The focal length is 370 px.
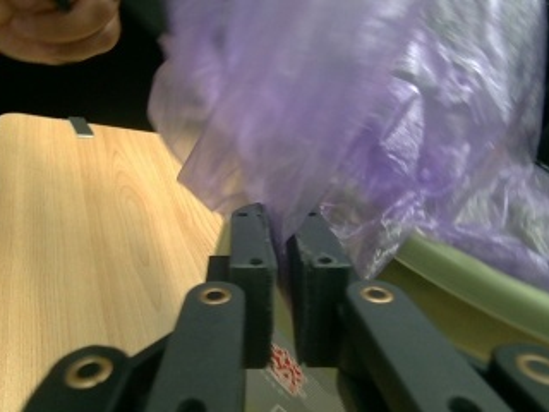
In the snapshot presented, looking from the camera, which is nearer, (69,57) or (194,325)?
(194,325)

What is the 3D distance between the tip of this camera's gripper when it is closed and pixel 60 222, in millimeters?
287

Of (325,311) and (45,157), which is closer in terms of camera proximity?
(325,311)

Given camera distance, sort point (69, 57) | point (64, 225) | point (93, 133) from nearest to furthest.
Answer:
point (69, 57)
point (64, 225)
point (93, 133)

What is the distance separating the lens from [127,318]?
27.3 centimetres

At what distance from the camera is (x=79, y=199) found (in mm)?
359

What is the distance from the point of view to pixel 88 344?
251 mm

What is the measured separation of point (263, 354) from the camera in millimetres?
77

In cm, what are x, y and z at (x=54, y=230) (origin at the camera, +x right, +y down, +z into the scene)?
(-19.5, 2.2, 31.3)

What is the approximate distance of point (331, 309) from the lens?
78 mm

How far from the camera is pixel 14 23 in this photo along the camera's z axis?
0.591 ft

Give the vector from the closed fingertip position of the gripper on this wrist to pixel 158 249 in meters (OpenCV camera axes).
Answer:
(-0.109, 0.035, 0.233)

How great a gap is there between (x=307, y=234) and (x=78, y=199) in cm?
33.5

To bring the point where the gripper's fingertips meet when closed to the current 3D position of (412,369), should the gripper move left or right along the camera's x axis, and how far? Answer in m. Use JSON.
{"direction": "right", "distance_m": 0.020}

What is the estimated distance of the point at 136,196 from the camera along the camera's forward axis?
1.312 ft

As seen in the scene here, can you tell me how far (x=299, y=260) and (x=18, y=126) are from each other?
1.542ft

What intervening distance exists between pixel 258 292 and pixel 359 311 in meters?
0.021

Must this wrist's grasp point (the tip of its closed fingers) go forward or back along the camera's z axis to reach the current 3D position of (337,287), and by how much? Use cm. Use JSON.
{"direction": "back", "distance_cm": 3.6}

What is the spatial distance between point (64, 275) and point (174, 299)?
89 millimetres

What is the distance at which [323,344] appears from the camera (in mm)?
79

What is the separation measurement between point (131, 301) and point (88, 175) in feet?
0.586

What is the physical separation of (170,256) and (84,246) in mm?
76

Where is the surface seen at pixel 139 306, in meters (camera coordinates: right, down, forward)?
(-0.106, 0.079, 0.285)

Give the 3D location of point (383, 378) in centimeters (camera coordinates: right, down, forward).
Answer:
(1.6, 2.5, 5.5)

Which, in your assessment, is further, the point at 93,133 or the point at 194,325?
the point at 93,133

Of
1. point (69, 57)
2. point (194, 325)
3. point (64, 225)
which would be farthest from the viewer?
point (64, 225)

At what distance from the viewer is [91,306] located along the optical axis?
0.880 feet
